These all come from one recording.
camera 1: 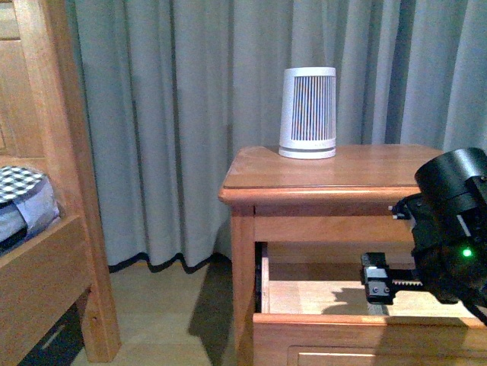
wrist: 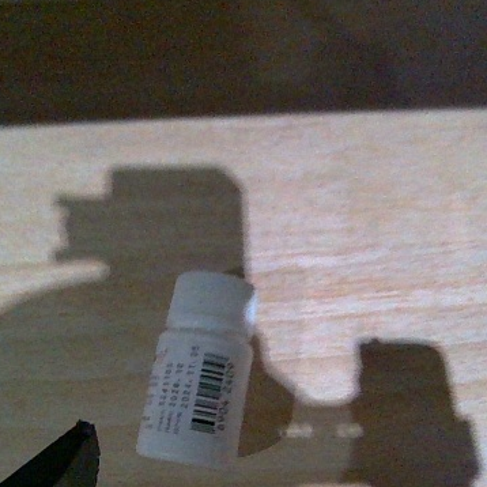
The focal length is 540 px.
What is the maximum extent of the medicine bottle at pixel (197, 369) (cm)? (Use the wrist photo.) The actual length of the medicine bottle at pixel (197, 369) is close to 5.6 centimetres.
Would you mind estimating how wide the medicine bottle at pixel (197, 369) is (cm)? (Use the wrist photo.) For the medicine bottle at pixel (197, 369), the width is 2.8 centimetres.
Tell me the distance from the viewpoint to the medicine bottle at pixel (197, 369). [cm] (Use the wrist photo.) The depth of the medicine bottle at pixel (197, 369) is 15.3 centimetres.
